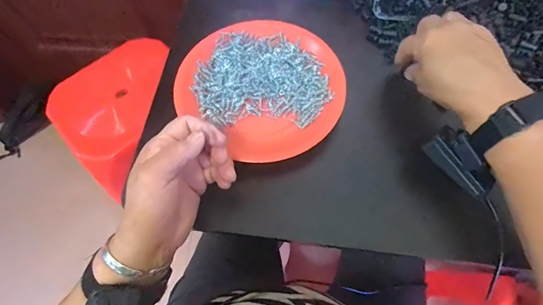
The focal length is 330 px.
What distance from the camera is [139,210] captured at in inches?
9.96

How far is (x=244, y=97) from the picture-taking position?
39.7 centimetres

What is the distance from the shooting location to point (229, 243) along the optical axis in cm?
53.1

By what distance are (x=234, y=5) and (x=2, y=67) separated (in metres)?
1.04

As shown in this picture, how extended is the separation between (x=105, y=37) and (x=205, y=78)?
41.16 inches

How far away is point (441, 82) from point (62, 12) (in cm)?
117.1

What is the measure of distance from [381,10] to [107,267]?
43.2cm

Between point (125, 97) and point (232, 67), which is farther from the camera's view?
point (125, 97)

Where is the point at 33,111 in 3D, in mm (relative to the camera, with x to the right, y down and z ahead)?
(-881, -153, 1217)

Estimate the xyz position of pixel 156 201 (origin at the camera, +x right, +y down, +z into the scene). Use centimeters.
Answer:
(-8.9, 3.8, 25.4)

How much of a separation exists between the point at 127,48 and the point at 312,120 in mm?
569

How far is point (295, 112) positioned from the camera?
1.282 feet

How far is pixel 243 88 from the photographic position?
0.40m

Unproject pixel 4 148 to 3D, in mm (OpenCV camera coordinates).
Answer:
(-974, -14, 1199)

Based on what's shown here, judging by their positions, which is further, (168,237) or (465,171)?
(465,171)

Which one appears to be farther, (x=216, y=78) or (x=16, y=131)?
(x=16, y=131)

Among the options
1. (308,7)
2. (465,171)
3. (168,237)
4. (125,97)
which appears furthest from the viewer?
(125,97)

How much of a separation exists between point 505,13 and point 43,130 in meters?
1.42

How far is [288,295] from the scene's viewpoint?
36.2cm

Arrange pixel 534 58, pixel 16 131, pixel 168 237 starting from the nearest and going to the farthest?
pixel 168 237 → pixel 534 58 → pixel 16 131

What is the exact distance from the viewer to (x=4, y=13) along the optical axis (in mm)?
939

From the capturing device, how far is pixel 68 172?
1.27m

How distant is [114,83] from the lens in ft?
2.44
